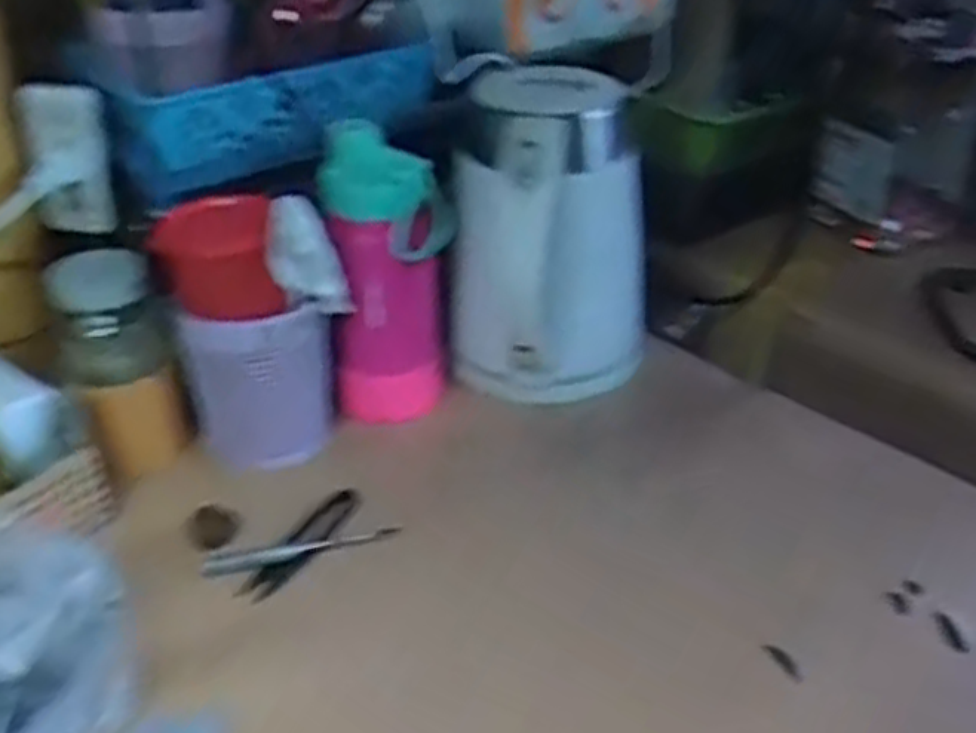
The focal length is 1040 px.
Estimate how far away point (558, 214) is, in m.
0.67
